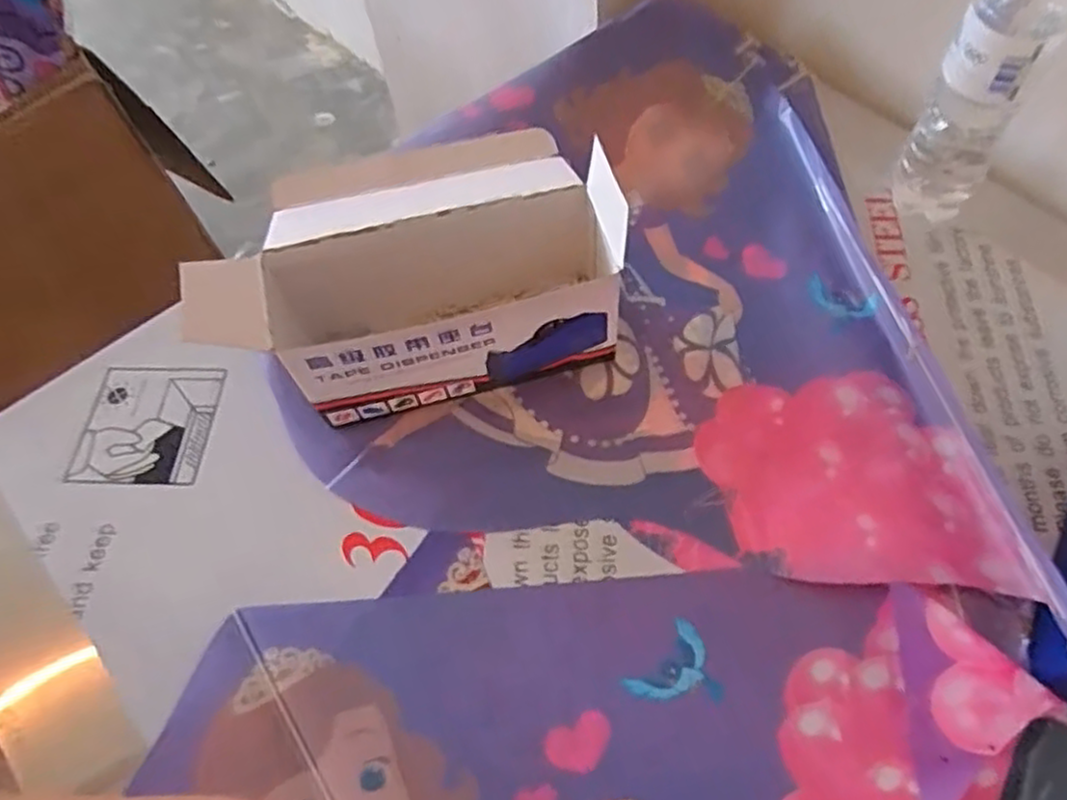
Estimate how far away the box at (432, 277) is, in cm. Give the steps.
Edge pixels: (183, 328), (628, 229)
Actual size ≈ 31.5 cm
Size in the image = √((628 - 183)² + (328 - 229)²) = 456 px
Focal length ≈ 720 px
Distance from the camera = focal length × actual size / size in the image = 720 × 31.5 / 456 = 49.7 cm
